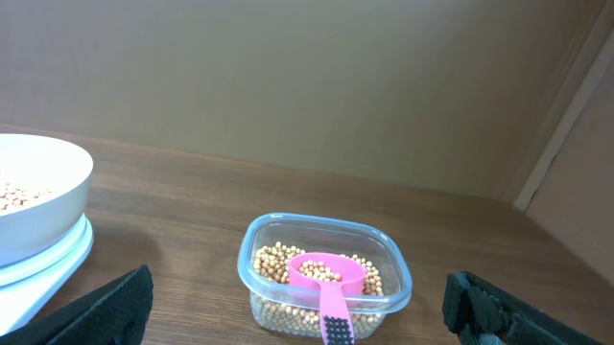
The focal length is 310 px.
- the white scale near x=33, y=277 left/right from fingers: left 23.7 cm
- gripper move toward the scoop near x=336, y=320: right 2.1 cm, down 10.7 cm, forward 7.7 cm
- fingertip-to-white bowl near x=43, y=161 distance: 38.1 cm
- gripper advance to level with the white scale: 13.3 cm
